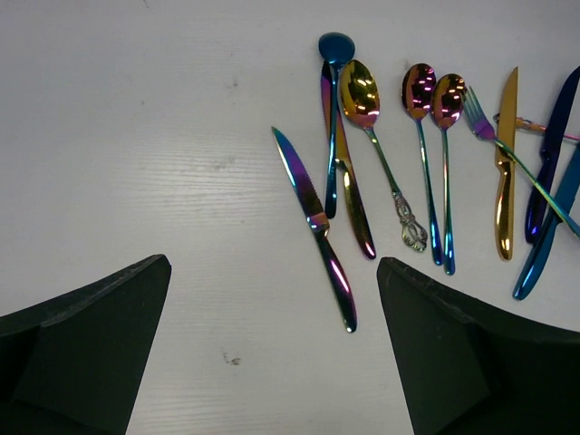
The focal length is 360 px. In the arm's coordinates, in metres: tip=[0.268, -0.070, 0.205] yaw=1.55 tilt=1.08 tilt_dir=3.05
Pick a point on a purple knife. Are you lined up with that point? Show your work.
Purple knife: pixel (317, 222)
Spot straight below the gripper: (257, 278)
Offset right in the image ≈ 0.057 m
Offset up in the image ≈ 0.055 m
Image right, in the arm's axes = (cos(yaw), sin(yaw)) = (cos(1.55), sin(1.55)) = (0.021, 1.000)
Image up, in the arm's axes = (-sin(yaw), cos(yaw)) = (-1.000, 0.021)
Move = offset right · image right + offset up · image up = 0.057 · (0.021, 1.000) + 0.055 · (-1.000, 0.021) = (-0.054, 0.058) m
New position = tip + move = (0.268, -0.070) + (-0.054, 0.058) = (0.214, -0.012) m
Distance to move = √((-0.054)² + 0.058²) = 0.079 m
Lined up (within 0.02 m)? 0.079 ≥ 0.02, so no
